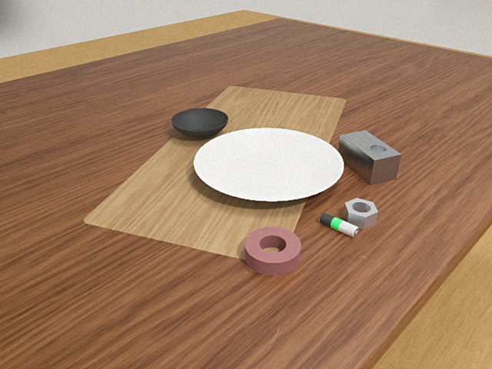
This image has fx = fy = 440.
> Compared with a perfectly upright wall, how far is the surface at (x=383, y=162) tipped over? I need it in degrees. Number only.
1
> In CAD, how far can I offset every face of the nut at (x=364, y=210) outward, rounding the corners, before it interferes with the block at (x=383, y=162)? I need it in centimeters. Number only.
7.3
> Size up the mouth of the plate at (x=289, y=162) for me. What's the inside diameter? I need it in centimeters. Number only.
22.3
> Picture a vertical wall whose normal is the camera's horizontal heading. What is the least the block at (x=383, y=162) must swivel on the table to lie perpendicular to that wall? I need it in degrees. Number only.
22
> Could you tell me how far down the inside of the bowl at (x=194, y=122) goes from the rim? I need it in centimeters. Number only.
2.9
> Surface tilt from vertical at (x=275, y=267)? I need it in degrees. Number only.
1
